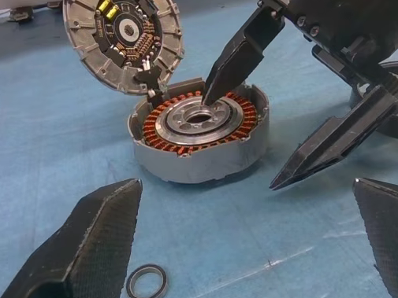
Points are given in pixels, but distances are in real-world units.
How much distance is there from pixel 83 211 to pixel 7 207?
169 mm

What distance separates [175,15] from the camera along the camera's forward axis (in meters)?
0.243

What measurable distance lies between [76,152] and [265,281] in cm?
17.8

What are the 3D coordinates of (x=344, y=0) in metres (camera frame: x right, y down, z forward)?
(0.069, -0.071, 0.144)

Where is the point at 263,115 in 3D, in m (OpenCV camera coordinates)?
(0.043, -0.022, 0.203)

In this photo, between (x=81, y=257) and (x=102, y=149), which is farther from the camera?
(x=102, y=149)

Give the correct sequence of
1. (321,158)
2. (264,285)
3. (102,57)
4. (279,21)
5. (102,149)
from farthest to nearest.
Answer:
(102,149) > (102,57) > (279,21) > (321,158) > (264,285)

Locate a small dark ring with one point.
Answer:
(146, 283)

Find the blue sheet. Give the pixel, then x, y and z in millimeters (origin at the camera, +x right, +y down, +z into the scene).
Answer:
[55,128], at (-129, -19, 284)

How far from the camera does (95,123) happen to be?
11.04 inches

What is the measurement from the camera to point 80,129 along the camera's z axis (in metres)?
0.275

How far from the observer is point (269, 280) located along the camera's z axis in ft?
0.459

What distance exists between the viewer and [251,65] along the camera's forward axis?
195mm

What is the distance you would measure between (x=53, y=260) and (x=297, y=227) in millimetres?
128

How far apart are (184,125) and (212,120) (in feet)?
0.062

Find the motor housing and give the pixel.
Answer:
(196, 139)

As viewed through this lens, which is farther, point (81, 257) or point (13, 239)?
point (13, 239)

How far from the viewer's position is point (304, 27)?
0.159 m

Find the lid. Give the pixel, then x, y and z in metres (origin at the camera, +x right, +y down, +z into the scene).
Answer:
[123,29], at (-0.054, -0.086, 0.228)

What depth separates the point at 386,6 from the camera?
0.137m

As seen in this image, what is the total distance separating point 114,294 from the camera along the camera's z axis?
80 mm
